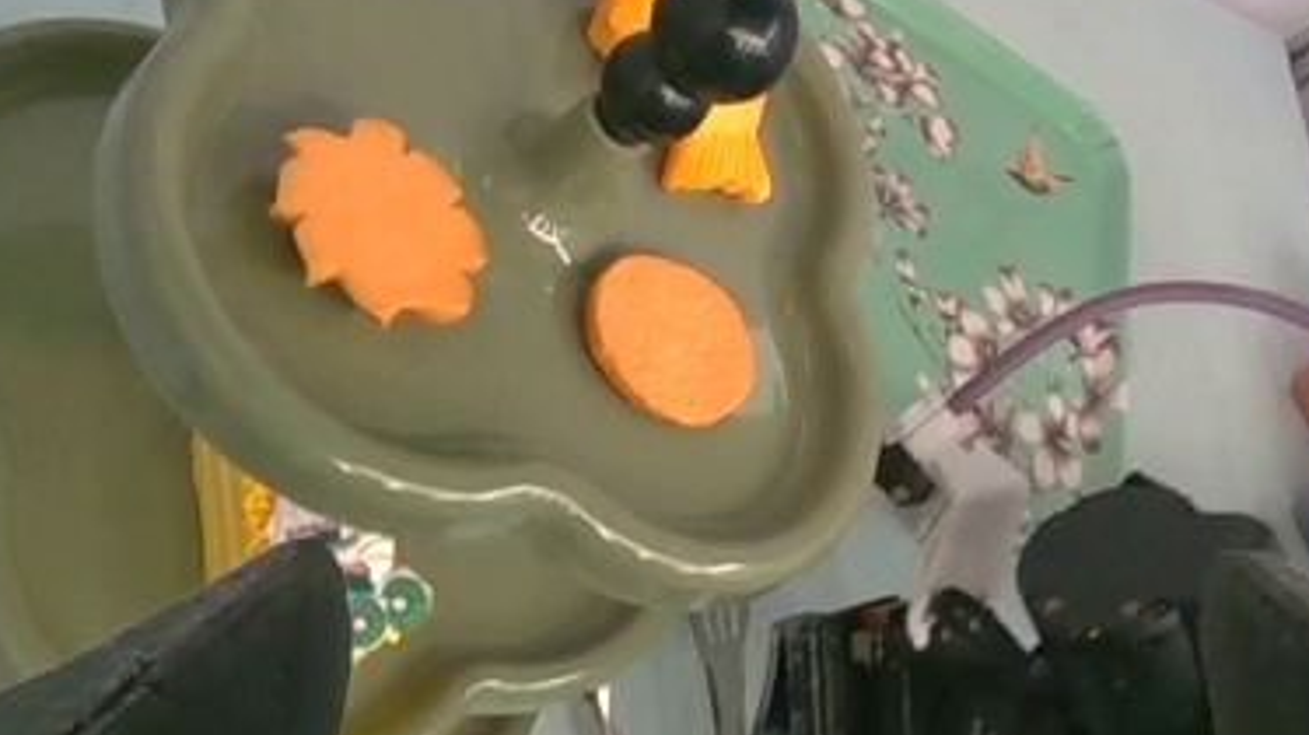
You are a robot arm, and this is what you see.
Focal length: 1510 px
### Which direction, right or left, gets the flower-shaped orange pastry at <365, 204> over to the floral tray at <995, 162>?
Right.

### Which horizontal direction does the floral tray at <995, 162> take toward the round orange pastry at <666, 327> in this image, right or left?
Left.

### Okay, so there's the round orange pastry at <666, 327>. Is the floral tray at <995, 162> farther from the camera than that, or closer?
Farther.

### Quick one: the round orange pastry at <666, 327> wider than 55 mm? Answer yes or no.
No.

